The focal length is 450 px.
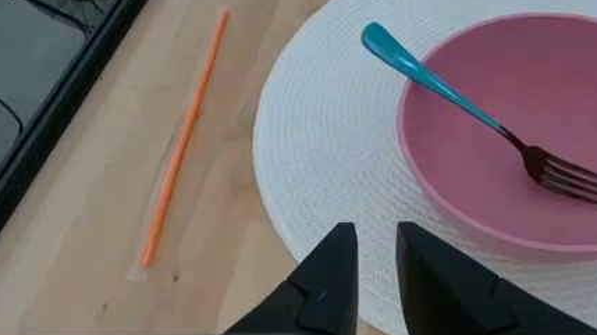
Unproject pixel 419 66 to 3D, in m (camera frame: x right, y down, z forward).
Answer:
(0.068, -0.057, 0.247)

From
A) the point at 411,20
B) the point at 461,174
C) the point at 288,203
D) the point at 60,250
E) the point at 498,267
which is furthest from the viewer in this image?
the point at 411,20

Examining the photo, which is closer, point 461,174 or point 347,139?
point 461,174

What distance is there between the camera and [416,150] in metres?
0.238

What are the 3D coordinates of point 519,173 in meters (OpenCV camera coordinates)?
(0.138, 0.003, 0.270)

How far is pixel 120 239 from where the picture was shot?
33.6cm

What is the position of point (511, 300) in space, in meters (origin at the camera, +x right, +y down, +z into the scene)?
(0.032, 0.020, 0.065)

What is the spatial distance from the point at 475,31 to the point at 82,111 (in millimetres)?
346

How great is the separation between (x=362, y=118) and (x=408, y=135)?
103 millimetres

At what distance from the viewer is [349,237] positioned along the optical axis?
0.321 ft

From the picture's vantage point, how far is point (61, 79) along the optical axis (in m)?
0.436

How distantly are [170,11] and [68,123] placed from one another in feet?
0.501

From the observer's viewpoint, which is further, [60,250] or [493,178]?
[60,250]

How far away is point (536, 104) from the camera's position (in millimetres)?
273

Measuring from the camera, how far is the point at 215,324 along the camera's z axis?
28.2 centimetres

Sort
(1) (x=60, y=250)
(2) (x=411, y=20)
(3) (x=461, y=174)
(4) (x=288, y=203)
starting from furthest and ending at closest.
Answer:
(2) (x=411, y=20) > (1) (x=60, y=250) > (4) (x=288, y=203) > (3) (x=461, y=174)

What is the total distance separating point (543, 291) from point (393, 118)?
151mm

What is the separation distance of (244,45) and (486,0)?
0.707ft

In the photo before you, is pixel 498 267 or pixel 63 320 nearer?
pixel 498 267

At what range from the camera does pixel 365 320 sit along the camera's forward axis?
10.13 inches

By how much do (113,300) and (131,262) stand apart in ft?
0.090

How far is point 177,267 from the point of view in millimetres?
311

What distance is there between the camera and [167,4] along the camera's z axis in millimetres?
485
